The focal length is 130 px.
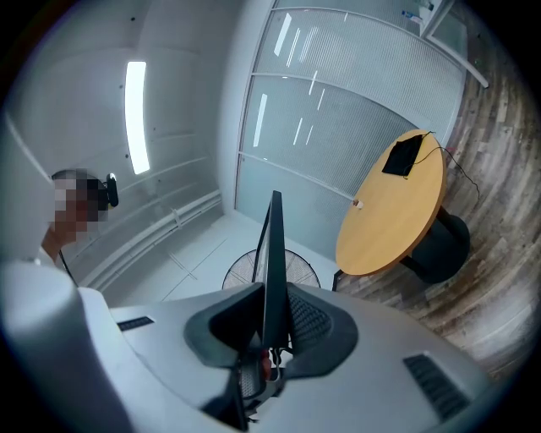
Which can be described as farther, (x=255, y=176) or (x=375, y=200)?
(x=255, y=176)

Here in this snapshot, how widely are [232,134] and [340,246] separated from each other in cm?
205.3

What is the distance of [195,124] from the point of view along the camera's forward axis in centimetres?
181.6

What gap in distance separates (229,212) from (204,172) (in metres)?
0.98

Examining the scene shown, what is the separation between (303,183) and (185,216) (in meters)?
1.89

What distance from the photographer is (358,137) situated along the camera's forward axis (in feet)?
3.52

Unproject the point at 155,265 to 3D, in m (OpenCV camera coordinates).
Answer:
(-1.809, 0.737, 1.526)

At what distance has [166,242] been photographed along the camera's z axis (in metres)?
1.87

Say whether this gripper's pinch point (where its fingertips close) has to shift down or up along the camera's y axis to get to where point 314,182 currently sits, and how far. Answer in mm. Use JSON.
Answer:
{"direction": "up", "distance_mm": 528}

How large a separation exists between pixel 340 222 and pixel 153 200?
3090 millimetres

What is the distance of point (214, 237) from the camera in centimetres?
219.9

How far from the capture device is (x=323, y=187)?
1548mm

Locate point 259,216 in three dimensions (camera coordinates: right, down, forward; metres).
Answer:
(-0.228, -0.051, 2.324)

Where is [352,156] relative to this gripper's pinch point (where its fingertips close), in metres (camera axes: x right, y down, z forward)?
(0.917, -0.748, 1.101)

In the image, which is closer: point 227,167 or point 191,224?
point 227,167

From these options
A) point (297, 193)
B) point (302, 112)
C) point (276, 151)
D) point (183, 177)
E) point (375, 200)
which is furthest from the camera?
point (183, 177)

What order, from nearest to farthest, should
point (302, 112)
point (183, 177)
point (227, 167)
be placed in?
1. point (302, 112)
2. point (227, 167)
3. point (183, 177)

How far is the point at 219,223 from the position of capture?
2.45m

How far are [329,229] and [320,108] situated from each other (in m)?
1.58

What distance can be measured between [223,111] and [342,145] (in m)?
1.76

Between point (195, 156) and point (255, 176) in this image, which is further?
point (195, 156)

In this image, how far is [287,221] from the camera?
209.0 centimetres

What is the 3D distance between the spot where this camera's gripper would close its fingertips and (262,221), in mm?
2251

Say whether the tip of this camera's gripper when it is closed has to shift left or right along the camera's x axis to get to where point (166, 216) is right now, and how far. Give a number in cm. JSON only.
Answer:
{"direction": "left", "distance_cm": 152.2}

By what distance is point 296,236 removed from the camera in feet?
7.10

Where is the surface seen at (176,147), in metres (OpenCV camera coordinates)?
(-1.714, -1.285, 1.807)

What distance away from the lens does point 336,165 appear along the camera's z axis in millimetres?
1346
